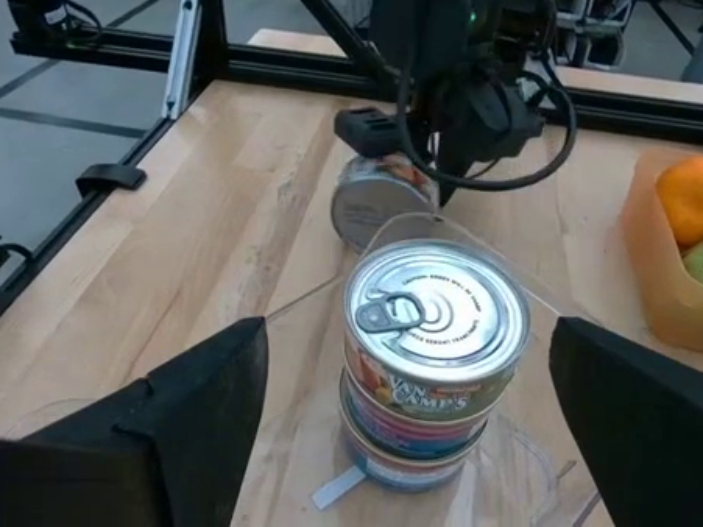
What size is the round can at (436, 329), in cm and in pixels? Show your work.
Physical span ≈ 7.5 cm
Edges: (346, 329), (527, 329)
Span in pixels = 527 - 346 = 181 px
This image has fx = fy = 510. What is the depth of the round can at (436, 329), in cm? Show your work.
Depth = focal length · physical span / span in pixels = 510 · 7.5 / 181 = 21.1 cm
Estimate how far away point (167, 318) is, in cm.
36.2
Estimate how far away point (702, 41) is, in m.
2.165
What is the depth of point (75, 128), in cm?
210.7
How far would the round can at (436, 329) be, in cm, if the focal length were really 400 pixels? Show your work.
Depth = focal length · physical span / span in pixels = 400 · 7.5 / 181 = 16.6 cm
